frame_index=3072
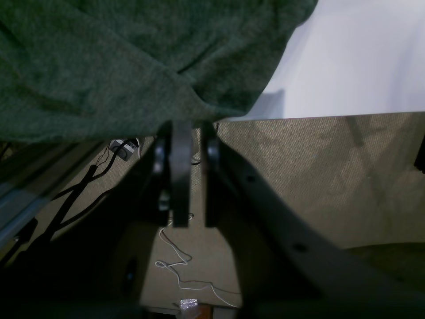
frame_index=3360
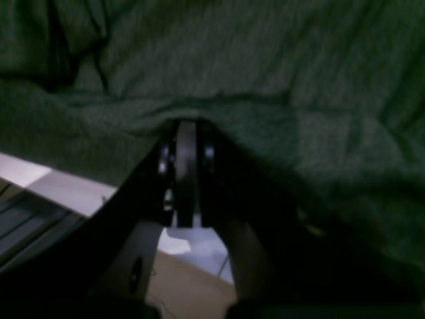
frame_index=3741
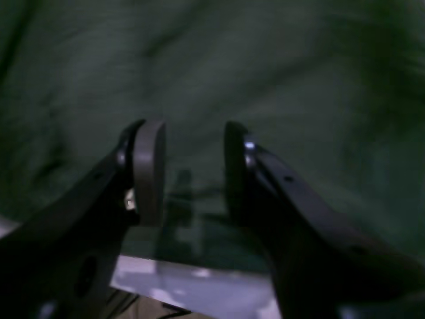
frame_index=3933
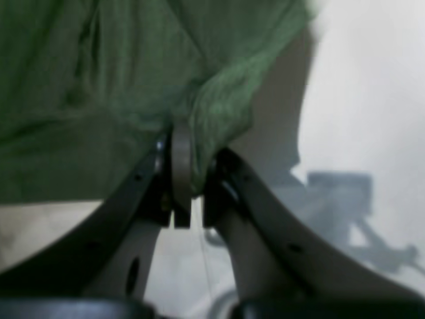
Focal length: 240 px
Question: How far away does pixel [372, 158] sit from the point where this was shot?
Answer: 8.1 inches

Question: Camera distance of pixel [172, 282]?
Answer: 11.2 inches

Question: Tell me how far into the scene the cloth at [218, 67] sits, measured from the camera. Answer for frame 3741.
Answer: 7.8 inches

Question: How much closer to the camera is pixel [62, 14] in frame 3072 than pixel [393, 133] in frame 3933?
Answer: 2.7 inches

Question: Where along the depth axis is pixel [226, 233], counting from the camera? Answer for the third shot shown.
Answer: 8.0 inches

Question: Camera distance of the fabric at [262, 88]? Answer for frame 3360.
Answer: 4.6 inches

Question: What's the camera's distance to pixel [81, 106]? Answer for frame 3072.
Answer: 6.0 inches

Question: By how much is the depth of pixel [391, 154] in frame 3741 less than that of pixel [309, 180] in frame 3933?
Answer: 1.2 inches

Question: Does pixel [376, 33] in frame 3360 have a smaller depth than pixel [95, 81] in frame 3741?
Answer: yes

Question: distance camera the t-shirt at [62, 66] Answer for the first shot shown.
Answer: 5.7 inches

